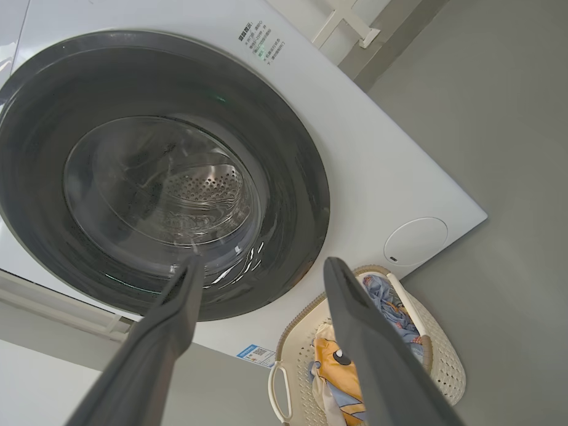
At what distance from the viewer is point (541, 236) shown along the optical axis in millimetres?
480

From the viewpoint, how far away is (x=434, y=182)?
1.564 feet

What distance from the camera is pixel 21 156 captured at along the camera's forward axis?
0.347m

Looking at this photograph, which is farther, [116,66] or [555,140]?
[555,140]

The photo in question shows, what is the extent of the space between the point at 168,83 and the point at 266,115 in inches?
4.31

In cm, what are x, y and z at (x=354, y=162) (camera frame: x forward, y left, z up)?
(43.9, -9.7, 7.1)

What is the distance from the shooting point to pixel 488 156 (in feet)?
2.037

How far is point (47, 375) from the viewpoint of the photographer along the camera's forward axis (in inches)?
47.17

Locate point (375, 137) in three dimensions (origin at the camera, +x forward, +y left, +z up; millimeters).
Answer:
(421, -120, 100)

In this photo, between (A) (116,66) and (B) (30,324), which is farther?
(B) (30,324)

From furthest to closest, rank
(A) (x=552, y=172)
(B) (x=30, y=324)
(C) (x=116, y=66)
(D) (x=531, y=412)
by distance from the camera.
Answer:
(B) (x=30, y=324), (A) (x=552, y=172), (D) (x=531, y=412), (C) (x=116, y=66)

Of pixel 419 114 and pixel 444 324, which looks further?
pixel 419 114

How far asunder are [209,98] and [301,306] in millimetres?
440

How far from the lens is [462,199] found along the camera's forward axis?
504 mm

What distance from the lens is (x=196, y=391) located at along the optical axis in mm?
989

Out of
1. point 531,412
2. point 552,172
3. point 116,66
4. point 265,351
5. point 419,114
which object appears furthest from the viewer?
point 419,114

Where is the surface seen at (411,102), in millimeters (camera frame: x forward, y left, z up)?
(906, -360, 314)

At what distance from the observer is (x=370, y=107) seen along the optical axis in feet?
1.299

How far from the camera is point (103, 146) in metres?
0.398

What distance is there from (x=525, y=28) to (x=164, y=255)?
914 millimetres

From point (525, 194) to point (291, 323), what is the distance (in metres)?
0.458

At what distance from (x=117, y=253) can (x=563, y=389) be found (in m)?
0.640

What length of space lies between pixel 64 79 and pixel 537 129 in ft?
2.404
